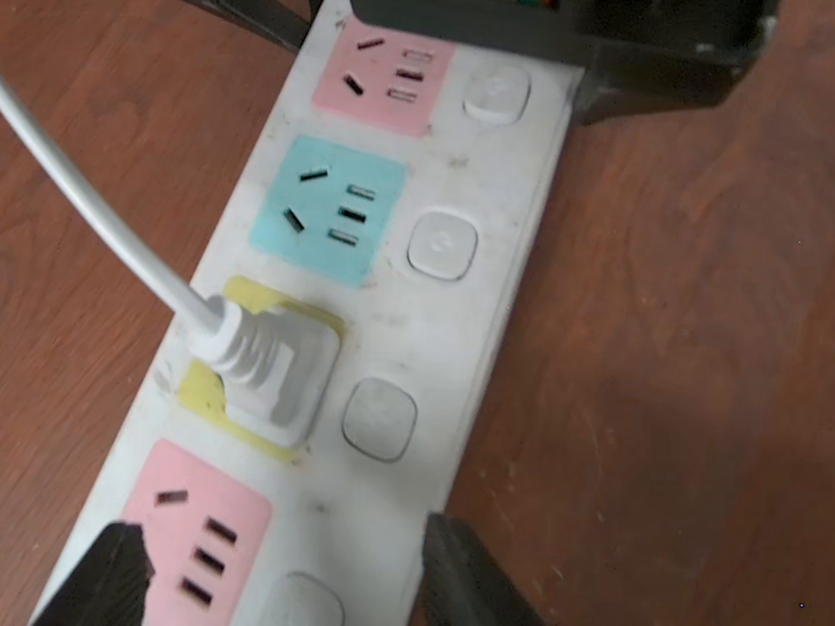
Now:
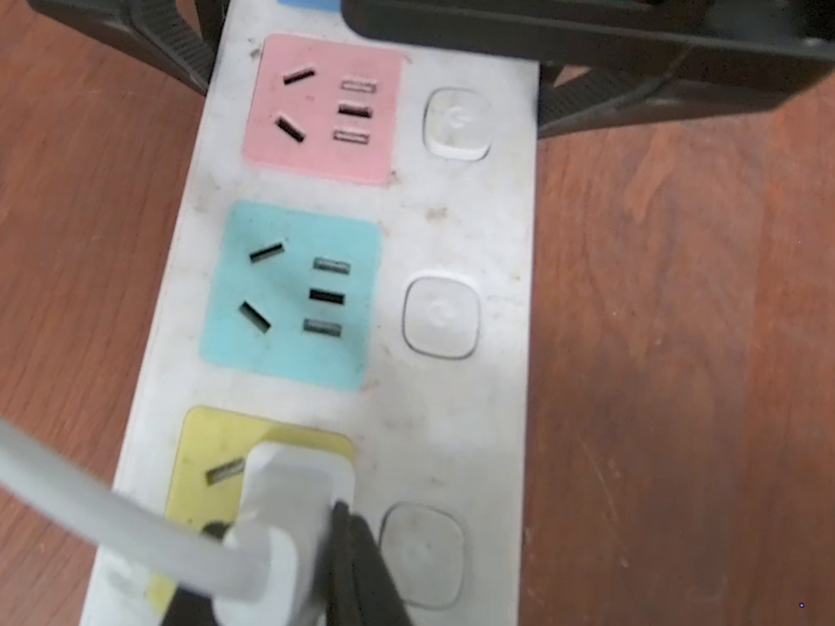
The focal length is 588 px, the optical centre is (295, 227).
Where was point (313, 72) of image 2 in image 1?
[383, 42]
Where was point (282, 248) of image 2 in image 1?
[326, 174]
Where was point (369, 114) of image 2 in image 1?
[420, 78]
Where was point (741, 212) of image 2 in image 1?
[812, 227]
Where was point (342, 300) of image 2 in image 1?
[364, 219]
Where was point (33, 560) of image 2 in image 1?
[121, 388]
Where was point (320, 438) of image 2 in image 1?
[320, 315]
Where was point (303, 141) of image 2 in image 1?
[362, 94]
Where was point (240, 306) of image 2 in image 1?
[285, 211]
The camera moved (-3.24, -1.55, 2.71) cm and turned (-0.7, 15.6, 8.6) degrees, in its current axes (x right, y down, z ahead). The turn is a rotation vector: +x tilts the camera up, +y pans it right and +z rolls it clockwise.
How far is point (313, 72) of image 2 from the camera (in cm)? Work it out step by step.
Same point in image 1: (383, 42)
Lens distortion: small, but non-square pixels can throw off triangulation
Depth ≈ 13.4 cm
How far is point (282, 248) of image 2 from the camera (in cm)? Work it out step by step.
Same point in image 1: (326, 174)
Lens distortion: small
With the camera's turn undone = (326, 174) rotated by (0.7, -15.6, -8.6) degrees = (155, 173)
Disparity in x = 155 - 282 = -127 px
Pixels from centre = 155 - 295 = -140 px
Depth = (focal length * move right - pixels from centre * move ahead) / disparity = (588 * (-3.24) - (-140) * 2.71) / (-127) = (-1905.12 - (-379.4)) / (-127) = -1525.72 / (-127) = 12.0 cm
